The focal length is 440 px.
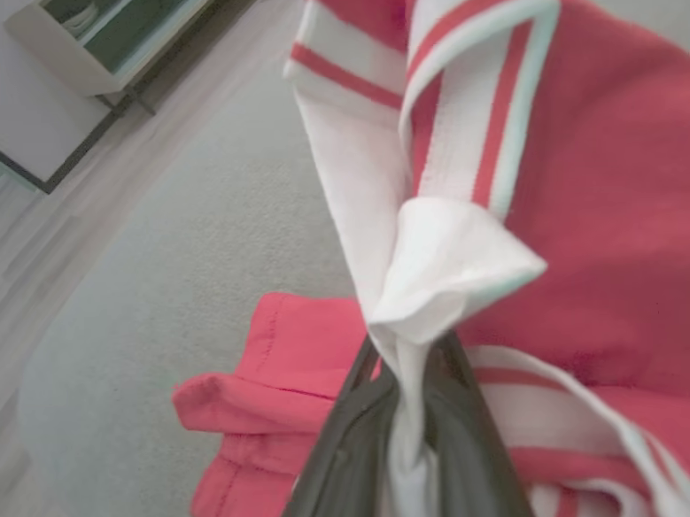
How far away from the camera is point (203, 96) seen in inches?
70.26

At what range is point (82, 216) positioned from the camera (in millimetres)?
1708

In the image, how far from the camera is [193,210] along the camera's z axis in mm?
409

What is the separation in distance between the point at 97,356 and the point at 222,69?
5.648 ft

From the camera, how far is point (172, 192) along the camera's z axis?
46.7 cm

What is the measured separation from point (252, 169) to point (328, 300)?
205 mm

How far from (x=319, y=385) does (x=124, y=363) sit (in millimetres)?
217

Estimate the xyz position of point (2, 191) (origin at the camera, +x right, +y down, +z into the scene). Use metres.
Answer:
(-1.799, -0.348, 2.531)

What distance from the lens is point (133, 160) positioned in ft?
5.773

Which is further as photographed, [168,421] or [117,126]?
[117,126]

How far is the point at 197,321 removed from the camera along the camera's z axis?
30.7 centimetres

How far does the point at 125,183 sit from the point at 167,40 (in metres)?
0.695

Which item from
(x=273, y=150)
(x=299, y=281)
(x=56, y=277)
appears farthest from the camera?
(x=56, y=277)

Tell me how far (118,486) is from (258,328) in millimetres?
156

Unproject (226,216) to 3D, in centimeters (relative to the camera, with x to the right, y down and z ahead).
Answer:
(-9.2, -3.3, 36.3)

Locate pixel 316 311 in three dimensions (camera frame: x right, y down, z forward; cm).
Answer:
(-1.4, 2.6, 22.0)

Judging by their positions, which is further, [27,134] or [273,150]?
[27,134]

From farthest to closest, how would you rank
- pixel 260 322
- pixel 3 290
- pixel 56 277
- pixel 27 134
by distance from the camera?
pixel 27 134 → pixel 3 290 → pixel 56 277 → pixel 260 322

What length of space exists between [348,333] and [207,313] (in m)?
0.139

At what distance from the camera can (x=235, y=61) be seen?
1.835 meters

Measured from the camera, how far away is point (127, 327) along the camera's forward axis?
362 millimetres

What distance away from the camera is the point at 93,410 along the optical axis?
13.25 inches

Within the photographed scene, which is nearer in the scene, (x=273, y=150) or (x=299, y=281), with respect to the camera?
(x=299, y=281)
